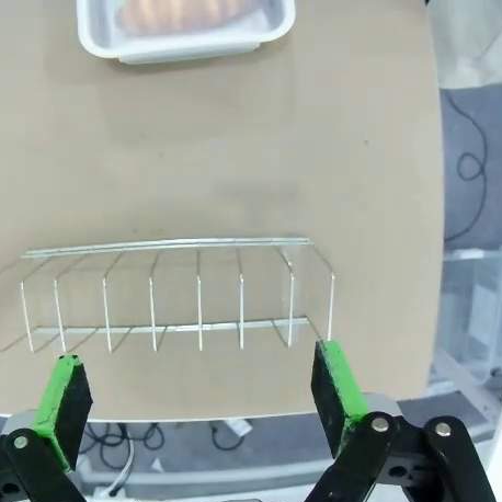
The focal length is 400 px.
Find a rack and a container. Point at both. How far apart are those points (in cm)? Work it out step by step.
Rack: pixel (157, 289), depth ≈ 41.1 cm
Container: pixel (135, 32), depth ≈ 34.1 cm
Offset across the image ≈ 25.6 cm
Depth offset = 41.1 − 34.1 = 7.0 cm
Total distance = √(offset across the image² + depth offset²) = √(25.6² + 7.0²) = 26.5 cm
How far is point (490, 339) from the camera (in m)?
1.305
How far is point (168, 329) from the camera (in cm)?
41.7
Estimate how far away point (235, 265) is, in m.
0.404
